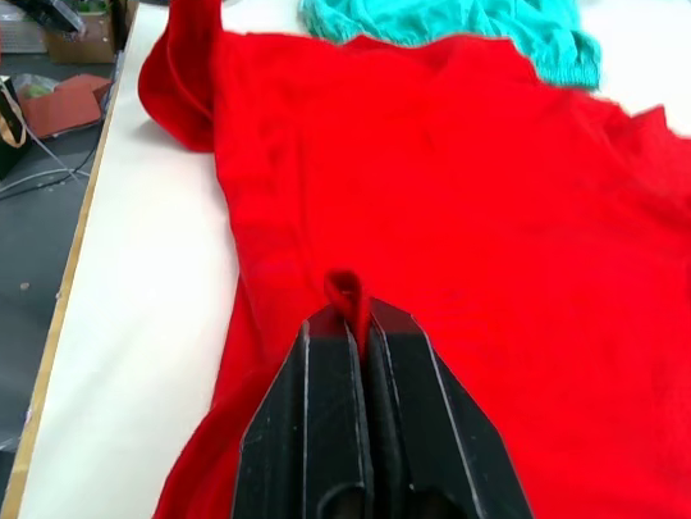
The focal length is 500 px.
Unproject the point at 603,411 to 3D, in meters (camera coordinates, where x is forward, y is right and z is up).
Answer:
(0.186, 0.094, -0.056)

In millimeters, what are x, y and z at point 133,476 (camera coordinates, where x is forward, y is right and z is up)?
(154, -66, -68)

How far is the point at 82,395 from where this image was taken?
0.171 metres

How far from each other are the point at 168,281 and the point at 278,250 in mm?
50

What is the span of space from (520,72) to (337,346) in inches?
14.71

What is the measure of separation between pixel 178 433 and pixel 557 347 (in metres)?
0.148

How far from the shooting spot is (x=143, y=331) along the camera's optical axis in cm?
19.4

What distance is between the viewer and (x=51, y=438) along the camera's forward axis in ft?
0.521

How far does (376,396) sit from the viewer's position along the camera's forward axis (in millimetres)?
69

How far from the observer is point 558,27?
0.454 metres

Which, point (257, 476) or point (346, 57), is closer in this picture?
point (257, 476)

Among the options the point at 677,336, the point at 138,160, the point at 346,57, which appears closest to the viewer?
the point at 677,336

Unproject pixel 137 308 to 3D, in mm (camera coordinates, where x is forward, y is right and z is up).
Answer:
(202, -85, -20)

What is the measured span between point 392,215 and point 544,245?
7.6 centimetres

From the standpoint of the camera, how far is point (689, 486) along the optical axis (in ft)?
0.545

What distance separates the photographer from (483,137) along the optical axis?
1.043 ft

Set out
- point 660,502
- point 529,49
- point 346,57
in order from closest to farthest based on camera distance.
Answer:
point 660,502 < point 346,57 < point 529,49

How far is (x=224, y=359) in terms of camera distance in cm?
18.5

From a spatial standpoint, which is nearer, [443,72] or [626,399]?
[626,399]

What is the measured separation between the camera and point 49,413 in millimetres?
165

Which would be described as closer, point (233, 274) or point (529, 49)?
point (233, 274)

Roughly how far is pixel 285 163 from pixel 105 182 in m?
0.094
